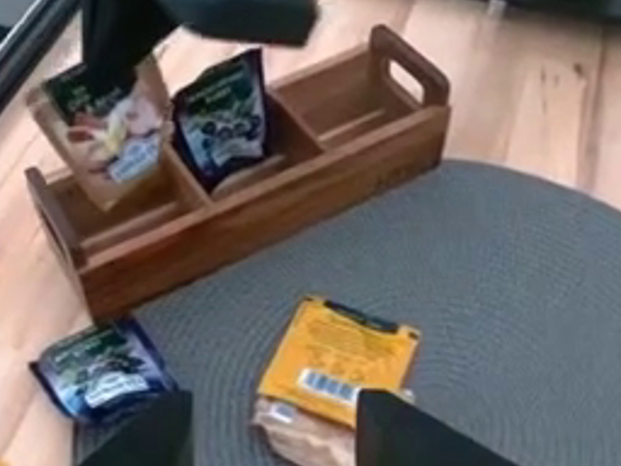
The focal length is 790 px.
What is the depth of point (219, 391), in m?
0.420
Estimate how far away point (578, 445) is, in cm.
39.0
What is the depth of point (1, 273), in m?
0.476
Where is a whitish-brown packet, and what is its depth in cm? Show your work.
Pixel: (107, 127)
Edges: (59, 152), (171, 100)
Size in pixels = √((171 - 59)² + (152 - 100)²) = 123 px
True size ≈ 6.3 cm
Depth = focal length · true size / size in pixels = 790 · 6.3 / 123 = 40.5 cm
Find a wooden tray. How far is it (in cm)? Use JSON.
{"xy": [183, 248], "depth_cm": 43.8}
